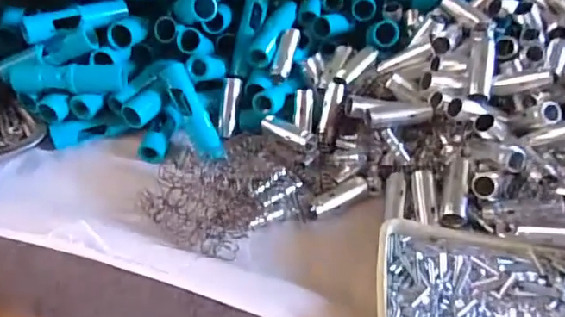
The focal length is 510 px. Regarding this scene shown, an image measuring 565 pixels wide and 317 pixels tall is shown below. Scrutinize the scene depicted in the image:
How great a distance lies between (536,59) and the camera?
573 mm

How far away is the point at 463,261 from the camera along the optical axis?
0.467m

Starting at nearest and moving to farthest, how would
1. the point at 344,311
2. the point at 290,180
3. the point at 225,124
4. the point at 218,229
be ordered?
the point at 344,311
the point at 218,229
the point at 290,180
the point at 225,124

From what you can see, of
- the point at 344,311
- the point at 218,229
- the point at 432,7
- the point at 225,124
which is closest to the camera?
the point at 344,311

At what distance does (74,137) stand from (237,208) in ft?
0.726

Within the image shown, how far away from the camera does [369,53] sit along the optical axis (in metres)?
0.639

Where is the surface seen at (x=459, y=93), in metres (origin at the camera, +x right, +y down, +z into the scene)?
(0.195, -0.071, 0.575)

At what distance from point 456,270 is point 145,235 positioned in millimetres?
293

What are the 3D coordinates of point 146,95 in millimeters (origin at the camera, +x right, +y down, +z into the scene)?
(-154, -71, 575)

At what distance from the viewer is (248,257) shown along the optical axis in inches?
19.20

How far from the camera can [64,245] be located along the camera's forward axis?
0.472 metres

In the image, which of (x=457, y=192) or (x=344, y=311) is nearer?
(x=344, y=311)

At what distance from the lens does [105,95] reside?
578mm

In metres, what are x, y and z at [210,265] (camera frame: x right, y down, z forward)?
(-0.067, 0.101, 0.473)

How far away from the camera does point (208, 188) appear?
52.7 centimetres

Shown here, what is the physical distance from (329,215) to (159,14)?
0.329 metres

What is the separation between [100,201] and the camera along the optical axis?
522 millimetres

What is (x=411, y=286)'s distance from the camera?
0.451 m

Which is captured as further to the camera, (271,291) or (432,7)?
(432,7)

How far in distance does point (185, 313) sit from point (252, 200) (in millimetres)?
135

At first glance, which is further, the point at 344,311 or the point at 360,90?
the point at 360,90

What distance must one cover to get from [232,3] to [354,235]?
0.352m

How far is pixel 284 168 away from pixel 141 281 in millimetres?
193
